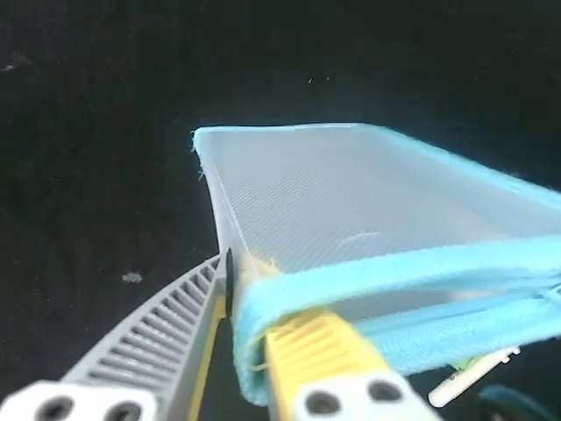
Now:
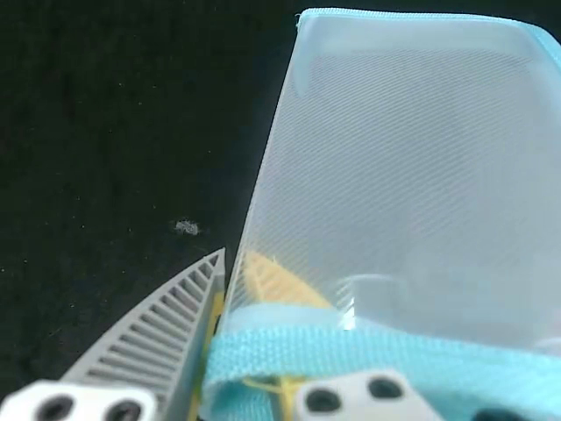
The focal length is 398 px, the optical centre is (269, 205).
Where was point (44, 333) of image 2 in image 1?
hidden
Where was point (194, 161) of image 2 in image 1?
[126, 224]
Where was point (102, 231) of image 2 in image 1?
[62, 298]
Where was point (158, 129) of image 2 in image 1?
[91, 206]
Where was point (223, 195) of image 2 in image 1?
[155, 244]
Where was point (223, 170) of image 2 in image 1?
[150, 225]
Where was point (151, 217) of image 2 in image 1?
[100, 277]
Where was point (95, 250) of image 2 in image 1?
[60, 316]
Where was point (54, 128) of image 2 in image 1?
[9, 226]
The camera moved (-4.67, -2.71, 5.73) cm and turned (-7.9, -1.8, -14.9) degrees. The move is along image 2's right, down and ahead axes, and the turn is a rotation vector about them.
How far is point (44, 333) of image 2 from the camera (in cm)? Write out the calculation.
Match in image 1: hidden, so can't triangulate
Depth ~ 23.4 cm
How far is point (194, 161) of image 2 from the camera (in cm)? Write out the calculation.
Match in image 1: (126, 224)
Lens distortion: small
Corrected for the turn = (126, 224) rotated by (7.9, 1.8, 14.9) degrees = (146, 134)
Shift in x = 146 - 194 = -48 px
Pixels from centre = 146 - 269 = -123 px
Depth = (focal length * move right - pixels from centre * move ahead) / shift = (398 * (-4.67) - (-123) * 5.73) / (-48) = (-1858.66 - (-704.79)) / (-48) = -1153.87 / (-48) = 24.0 cm
